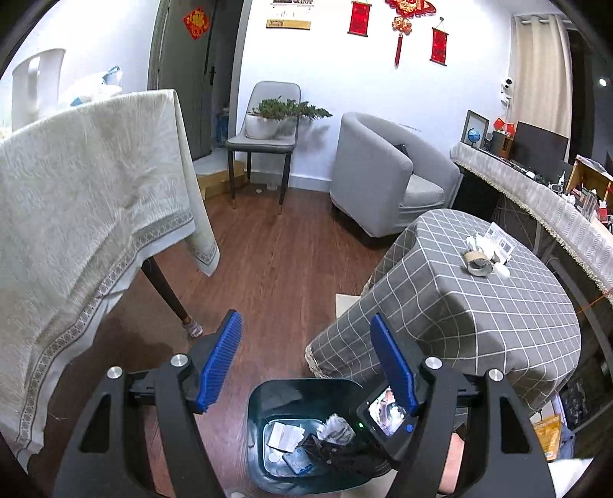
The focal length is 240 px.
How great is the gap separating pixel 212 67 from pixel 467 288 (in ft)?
9.409

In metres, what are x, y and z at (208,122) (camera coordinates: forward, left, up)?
(2.214, 1.089, 1.495)

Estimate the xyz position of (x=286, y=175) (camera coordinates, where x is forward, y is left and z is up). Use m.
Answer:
(1.307, 0.104, 0.455)

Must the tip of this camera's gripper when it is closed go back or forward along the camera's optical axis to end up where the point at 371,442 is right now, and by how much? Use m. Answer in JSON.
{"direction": "forward", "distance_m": 0.042}

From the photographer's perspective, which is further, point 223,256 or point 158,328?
point 223,256

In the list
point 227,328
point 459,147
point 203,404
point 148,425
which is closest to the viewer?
point 203,404

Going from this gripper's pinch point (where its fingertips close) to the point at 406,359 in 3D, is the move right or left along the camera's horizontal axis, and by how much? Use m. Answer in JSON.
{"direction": "right", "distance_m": 0.042}

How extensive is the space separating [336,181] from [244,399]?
1.208 meters

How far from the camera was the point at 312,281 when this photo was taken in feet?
3.317

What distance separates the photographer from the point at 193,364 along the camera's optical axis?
3.13 inches

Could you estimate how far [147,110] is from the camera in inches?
9.86

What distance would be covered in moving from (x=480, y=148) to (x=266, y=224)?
6.009ft

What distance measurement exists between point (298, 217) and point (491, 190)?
5.085 ft

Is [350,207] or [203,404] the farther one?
[350,207]

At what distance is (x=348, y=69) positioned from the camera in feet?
4.106

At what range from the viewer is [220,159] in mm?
2288

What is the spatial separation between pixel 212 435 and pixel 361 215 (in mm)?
1158

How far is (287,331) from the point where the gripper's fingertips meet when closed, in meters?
0.706

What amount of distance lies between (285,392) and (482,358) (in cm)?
37.0

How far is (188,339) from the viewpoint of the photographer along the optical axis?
69.5 centimetres

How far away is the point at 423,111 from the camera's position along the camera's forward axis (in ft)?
4.475

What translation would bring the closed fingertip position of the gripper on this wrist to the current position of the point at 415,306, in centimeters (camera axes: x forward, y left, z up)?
(18.9, -16.8, -4.5)

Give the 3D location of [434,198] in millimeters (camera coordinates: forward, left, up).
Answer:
(1218, -770, 330)

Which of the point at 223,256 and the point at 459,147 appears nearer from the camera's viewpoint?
the point at 223,256

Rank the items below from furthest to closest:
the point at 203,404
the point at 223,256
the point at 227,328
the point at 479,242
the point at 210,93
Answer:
the point at 210,93, the point at 223,256, the point at 479,242, the point at 227,328, the point at 203,404

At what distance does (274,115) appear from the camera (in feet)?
3.731
